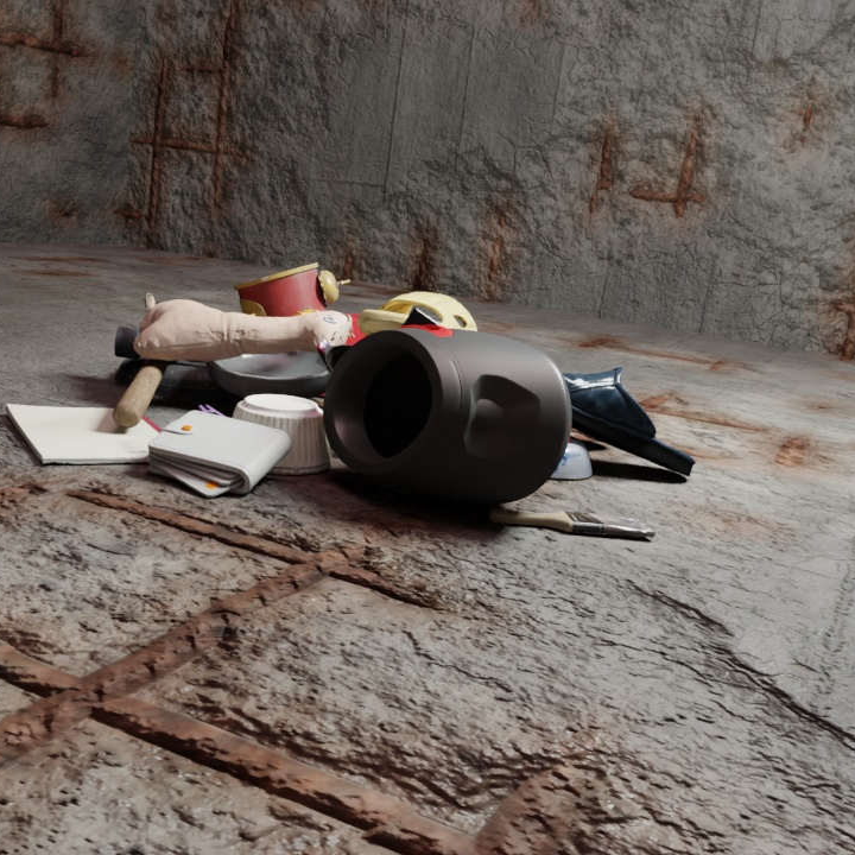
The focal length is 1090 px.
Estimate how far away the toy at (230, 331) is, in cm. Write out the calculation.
Opposite edges: (139, 329), (350, 329)
Actual span ≈ 25.9 cm
Apparent span = 350 − 139 = 211 px
Depth = focal length × actual span ÷ apparent span = 1090 × 25.9 ÷ 211 = 133.8 cm
